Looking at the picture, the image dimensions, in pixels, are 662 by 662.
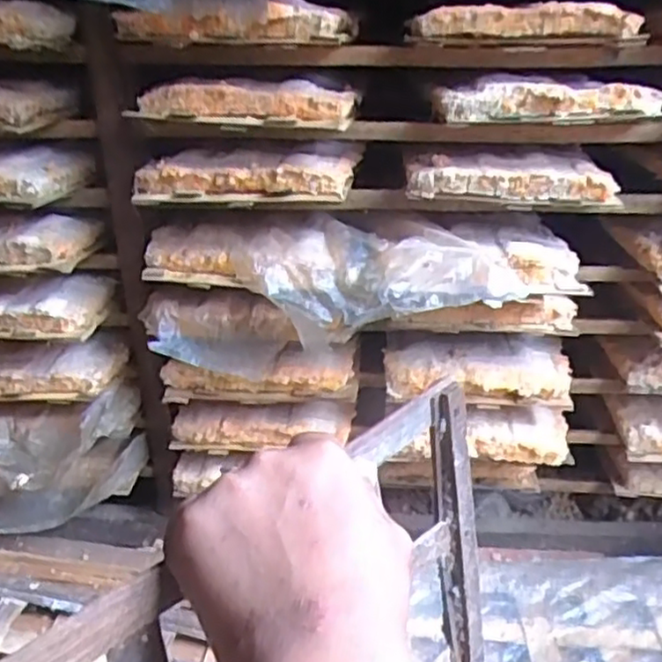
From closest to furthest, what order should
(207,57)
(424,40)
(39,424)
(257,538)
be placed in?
(257,538), (424,40), (207,57), (39,424)

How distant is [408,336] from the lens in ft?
2.927

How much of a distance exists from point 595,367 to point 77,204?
0.663 meters

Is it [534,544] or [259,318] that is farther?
[534,544]

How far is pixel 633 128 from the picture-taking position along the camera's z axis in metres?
0.753

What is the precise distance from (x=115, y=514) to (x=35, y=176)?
0.490 metres

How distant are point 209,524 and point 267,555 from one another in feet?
0.081

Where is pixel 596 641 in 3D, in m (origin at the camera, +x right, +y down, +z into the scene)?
(0.278, 0.324, 0.736)

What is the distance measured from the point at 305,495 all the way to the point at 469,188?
0.554 metres

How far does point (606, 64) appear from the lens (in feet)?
2.491

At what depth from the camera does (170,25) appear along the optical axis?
70.0 cm

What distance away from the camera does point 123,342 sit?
0.913 meters

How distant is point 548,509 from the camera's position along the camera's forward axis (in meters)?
1.066

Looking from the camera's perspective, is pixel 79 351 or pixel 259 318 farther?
pixel 79 351

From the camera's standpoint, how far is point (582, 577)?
2.643ft

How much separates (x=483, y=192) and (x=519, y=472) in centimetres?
38.5

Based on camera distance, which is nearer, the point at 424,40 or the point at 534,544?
the point at 424,40

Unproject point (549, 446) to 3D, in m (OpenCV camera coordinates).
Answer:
(0.262, 0.138, 0.842)

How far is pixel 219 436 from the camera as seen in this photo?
2.855ft

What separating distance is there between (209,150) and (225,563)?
25.29 inches

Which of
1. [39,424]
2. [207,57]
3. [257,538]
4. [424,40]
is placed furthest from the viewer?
[39,424]

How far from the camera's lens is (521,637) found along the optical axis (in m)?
0.739

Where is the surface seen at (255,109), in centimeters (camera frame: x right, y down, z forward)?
(-7.8, -23.0, 73.1)
